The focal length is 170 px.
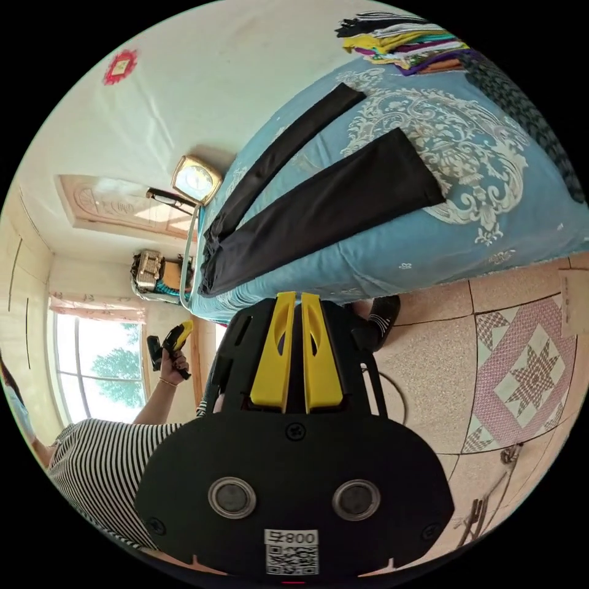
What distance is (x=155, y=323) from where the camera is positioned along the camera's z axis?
285.5 centimetres

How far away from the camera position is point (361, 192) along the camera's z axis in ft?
0.990

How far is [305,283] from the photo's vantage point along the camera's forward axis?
464 millimetres

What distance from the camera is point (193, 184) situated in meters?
1.173

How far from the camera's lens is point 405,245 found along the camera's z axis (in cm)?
27.2

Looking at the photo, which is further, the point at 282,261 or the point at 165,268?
the point at 165,268

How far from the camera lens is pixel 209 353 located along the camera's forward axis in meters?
2.867

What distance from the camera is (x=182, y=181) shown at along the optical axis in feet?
3.672

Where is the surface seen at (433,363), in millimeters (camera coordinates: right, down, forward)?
(666, 312, 641)

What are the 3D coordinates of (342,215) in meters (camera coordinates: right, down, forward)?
(0.097, -0.177, 0.333)

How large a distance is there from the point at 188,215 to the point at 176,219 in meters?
0.314

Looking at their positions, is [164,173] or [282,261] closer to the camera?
[282,261]

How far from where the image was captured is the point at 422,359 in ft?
2.245

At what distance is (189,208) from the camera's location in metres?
1.553

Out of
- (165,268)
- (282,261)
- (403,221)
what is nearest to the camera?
(403,221)

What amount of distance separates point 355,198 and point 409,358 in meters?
0.800

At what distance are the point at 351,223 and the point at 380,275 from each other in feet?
0.455

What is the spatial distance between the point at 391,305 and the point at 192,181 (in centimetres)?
178.7

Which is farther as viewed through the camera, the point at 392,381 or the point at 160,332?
the point at 160,332

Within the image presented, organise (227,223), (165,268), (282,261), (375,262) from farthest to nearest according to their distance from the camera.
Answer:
(165,268), (227,223), (282,261), (375,262)

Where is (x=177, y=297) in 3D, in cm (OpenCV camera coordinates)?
(-216.5, -3.5, 270.3)

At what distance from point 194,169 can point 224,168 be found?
0.877 feet

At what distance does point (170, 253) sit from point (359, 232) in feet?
10.870
